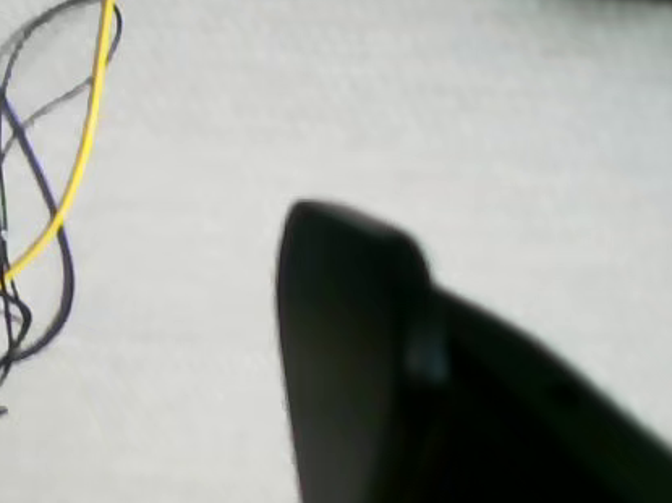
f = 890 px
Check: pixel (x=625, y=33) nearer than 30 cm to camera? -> No.
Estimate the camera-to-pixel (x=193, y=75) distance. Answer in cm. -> About 61.2 cm.
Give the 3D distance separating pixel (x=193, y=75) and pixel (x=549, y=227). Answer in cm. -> Around 28.3 cm.
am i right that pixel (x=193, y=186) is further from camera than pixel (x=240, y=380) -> No.
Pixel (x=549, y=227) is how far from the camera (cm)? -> Depth: 71.4 cm.
